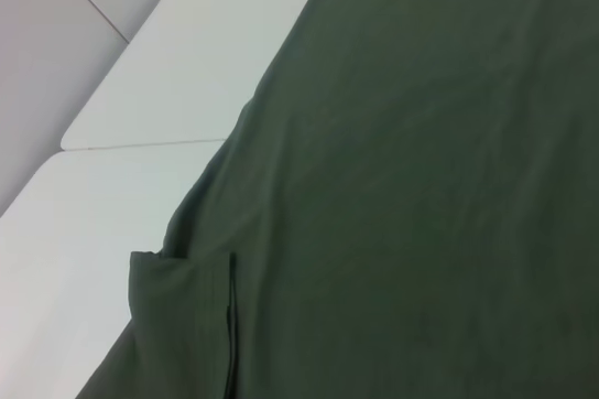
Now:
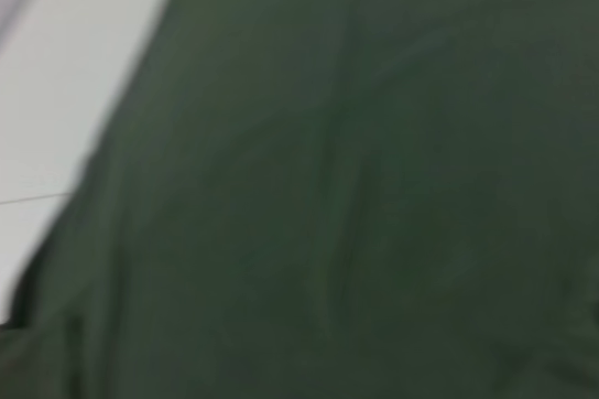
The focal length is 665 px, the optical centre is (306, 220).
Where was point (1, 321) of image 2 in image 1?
[163, 250]
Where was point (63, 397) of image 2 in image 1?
[220, 327]
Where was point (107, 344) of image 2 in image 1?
[269, 282]
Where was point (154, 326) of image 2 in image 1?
[320, 271]
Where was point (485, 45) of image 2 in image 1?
out of view
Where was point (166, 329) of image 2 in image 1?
[333, 274]
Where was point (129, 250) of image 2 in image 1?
[297, 196]
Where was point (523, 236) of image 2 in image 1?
out of view
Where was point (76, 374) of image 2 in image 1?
[235, 307]
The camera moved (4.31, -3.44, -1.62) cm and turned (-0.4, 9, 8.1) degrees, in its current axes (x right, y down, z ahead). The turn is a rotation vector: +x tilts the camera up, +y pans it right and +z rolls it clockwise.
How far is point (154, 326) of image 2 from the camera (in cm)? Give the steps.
In image 1: (320, 271)
Lens distortion: small
With the camera's turn undone = (320, 271) rotated by (0.4, -9, -8.1) degrees = (222, 272)
Disparity in x = 222 - 154 = 68 px
Pixels from centre = 222 - 306 = -84 px
Depth = (focal length · move right - pixels from centre · move ahead) / disparity = (665 · 4.31 - (-84) · (-1.62)) / 68 = (2866.15 - 136.08) / 68 = 2730.07 / 68 = 40.1 cm
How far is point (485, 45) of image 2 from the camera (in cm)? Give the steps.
In image 1: out of view, so can't triangulate
Estimated depth ≈ 39.1 cm
